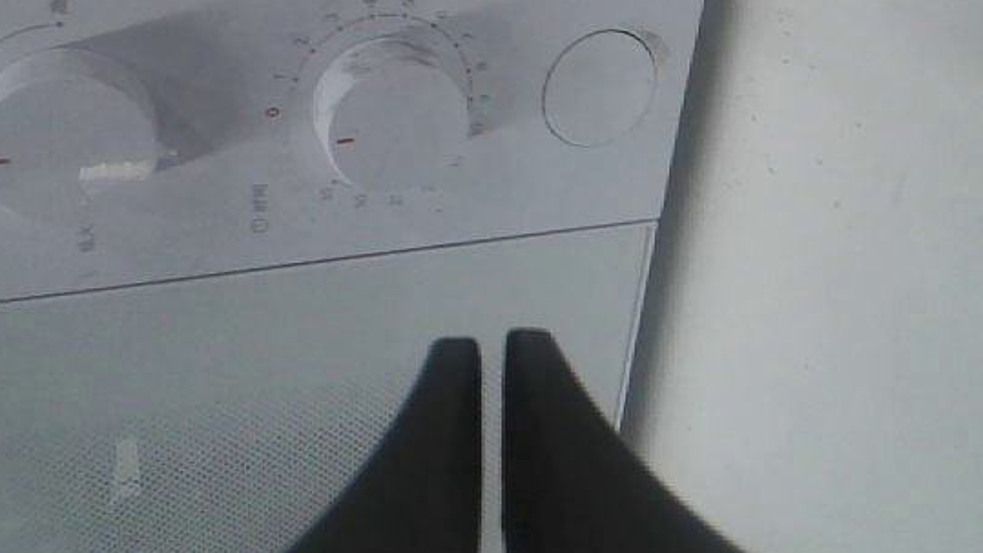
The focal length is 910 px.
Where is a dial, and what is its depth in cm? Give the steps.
Position in the image: (389, 104)
Opposite edges: (343, 55), (433, 175)
Span in pixels = sqrt((433 - 343)^2 + (175 - 55)^2) = 150 px
Physical span ≈ 3.7 cm
Distance from the camera = focal length * physical span / span in pixels = 910 * 3.7 / 150 = 22.4 cm
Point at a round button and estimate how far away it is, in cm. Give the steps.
Position in the image: (600, 86)
Opposite edges: (600, 31), (600, 145)
Span in pixels = 145 - 31 = 114 px
Physical span ≈ 3.3 cm
Distance from the camera = focal length * physical span / span in pixels = 910 * 3.3 / 114 = 26.3 cm
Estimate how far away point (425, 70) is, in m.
0.219
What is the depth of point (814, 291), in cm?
23.9
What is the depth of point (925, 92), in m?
0.203
